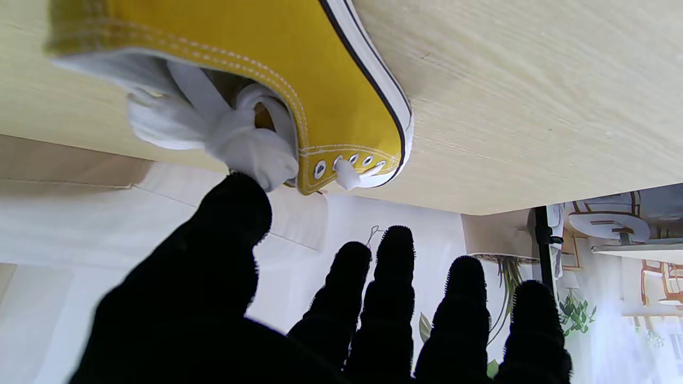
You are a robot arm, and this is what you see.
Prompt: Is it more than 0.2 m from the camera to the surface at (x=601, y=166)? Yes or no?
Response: Yes

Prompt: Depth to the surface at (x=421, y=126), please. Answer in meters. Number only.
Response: 0.231

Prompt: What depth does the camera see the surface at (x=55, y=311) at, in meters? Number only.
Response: 0.343

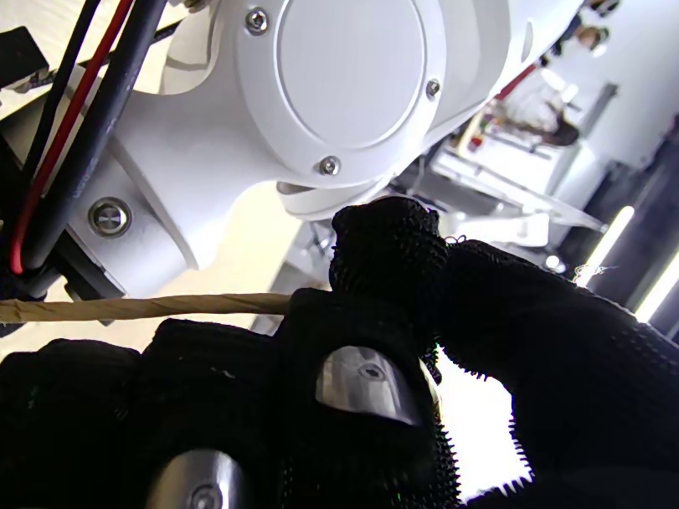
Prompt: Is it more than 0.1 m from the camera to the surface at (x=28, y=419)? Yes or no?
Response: No

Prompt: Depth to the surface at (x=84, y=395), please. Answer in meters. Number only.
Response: 0.059

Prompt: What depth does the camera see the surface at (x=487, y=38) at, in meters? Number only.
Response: 0.160

